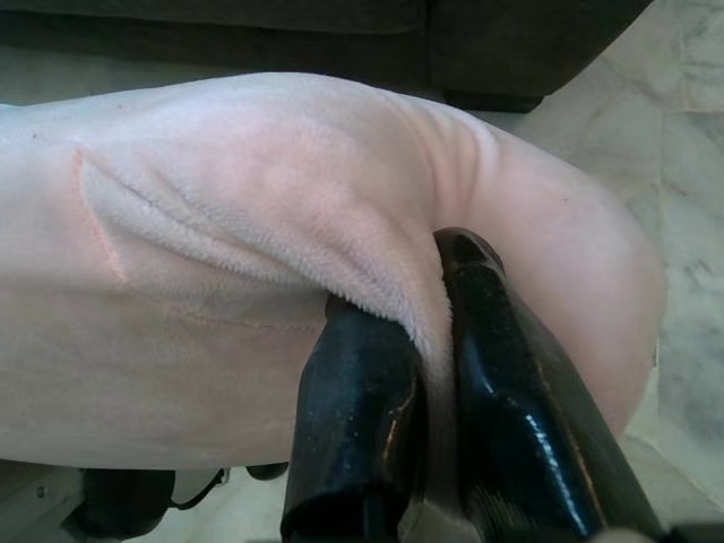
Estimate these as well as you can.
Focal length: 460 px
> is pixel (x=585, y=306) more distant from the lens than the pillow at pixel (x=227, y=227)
Yes.
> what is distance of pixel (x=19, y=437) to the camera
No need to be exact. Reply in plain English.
Maybe 116 millimeters.
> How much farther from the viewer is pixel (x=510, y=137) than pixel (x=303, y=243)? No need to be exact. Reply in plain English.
Roughly 62 millimeters farther from the camera.
